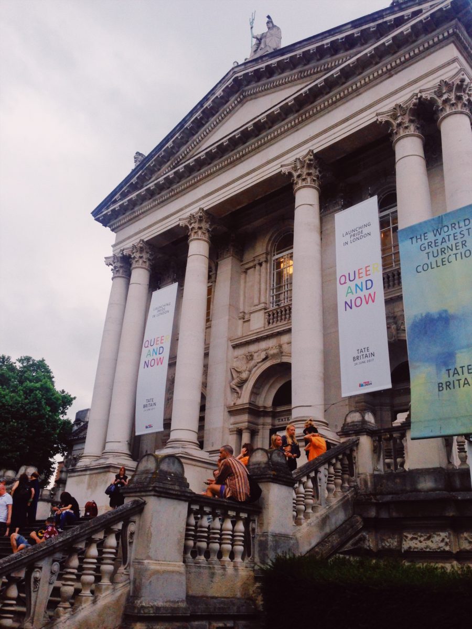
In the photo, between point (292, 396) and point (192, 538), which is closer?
point (192, 538)

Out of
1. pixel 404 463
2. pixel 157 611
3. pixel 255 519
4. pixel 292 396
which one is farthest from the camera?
pixel 292 396

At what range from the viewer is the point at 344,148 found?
17.0 m

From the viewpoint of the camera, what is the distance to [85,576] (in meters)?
6.37

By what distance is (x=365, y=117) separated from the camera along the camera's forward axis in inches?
635

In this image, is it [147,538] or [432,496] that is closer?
[147,538]

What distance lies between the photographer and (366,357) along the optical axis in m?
12.8

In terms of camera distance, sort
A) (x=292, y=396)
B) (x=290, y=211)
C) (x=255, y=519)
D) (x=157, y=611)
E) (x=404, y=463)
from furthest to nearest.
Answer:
(x=290, y=211) → (x=292, y=396) → (x=404, y=463) → (x=255, y=519) → (x=157, y=611)

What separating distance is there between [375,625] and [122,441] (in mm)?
14059

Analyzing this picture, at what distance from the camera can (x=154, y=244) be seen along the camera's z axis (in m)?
22.8

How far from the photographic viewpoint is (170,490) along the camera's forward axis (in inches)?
284

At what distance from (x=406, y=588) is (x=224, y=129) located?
60.9ft

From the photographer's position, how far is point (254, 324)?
20.1m

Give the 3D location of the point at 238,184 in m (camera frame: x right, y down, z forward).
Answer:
(0.10, -4.59, 19.41)

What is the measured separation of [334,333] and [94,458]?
973cm

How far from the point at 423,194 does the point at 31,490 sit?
11483 millimetres

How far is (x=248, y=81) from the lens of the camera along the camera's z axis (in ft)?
67.5

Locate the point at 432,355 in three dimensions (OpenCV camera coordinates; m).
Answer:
(2.59, 0.54, 7.27)

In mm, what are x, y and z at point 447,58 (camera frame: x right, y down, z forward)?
(5565, -6737, 14500)

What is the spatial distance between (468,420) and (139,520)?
4272 mm

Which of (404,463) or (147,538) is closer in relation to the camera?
(147,538)

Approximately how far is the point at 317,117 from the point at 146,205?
850cm

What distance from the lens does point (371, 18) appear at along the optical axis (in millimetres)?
16203
